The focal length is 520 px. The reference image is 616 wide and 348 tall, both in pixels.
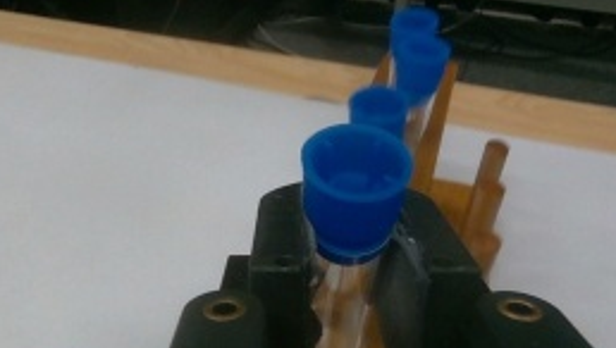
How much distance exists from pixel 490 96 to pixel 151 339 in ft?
1.080

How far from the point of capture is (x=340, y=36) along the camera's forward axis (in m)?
1.940

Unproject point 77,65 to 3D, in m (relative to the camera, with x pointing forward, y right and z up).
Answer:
(0.436, -0.195, 0.092)

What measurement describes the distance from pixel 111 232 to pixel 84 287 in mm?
39

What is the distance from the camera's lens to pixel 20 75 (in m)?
0.426

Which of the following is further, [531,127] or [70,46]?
[70,46]

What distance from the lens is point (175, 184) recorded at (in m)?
0.314

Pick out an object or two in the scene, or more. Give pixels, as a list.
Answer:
- rack [471,203]

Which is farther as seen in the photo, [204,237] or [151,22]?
[151,22]

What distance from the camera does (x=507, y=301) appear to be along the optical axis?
0.070 m

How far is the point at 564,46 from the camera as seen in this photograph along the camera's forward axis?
185.7 centimetres

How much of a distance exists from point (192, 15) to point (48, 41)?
1.160m

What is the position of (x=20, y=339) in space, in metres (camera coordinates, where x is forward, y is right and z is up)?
(0.227, -0.131, -0.076)

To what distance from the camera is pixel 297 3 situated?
2135 mm

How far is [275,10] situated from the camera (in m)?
2.121

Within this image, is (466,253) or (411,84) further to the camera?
(411,84)

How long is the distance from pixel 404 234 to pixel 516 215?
0.754 feet

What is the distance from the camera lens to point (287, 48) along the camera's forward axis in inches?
73.94
